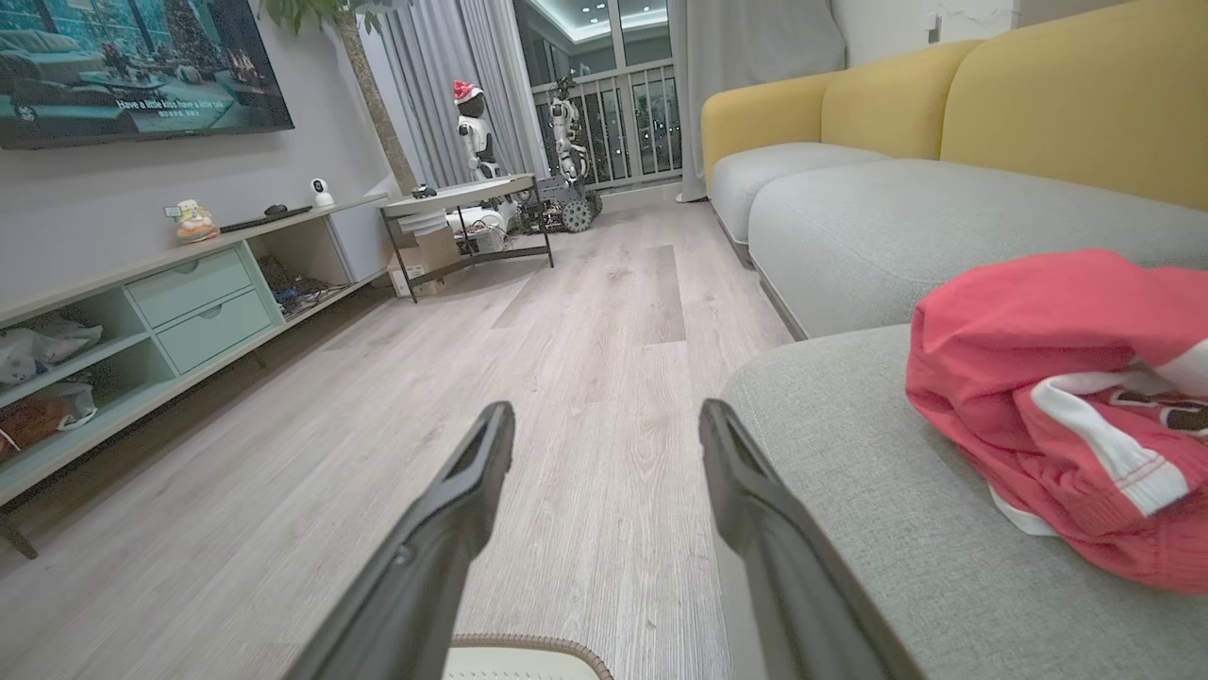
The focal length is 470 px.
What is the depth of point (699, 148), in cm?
325.3
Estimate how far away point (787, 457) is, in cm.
36.7
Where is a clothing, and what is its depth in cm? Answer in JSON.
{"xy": [1059, 365], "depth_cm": 23.1}
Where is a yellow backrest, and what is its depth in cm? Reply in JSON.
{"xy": [1080, 91], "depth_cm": 93.4}
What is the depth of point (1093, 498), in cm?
20.6
